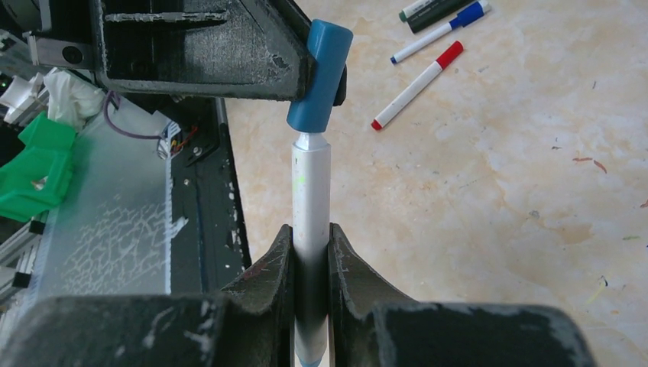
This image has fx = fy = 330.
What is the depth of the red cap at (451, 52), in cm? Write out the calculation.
Actual size ≈ 3.1 cm
Edges: (439, 65), (461, 44)
Size in pixels = √((461 − 439)² + (65 − 44)²) = 30 px
Distance from the camera = focal length × actual size / size in pixels = 330 × 3.1 / 30 = 34.1 cm
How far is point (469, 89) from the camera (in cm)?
32.1
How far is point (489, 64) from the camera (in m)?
0.320
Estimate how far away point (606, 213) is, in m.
0.225
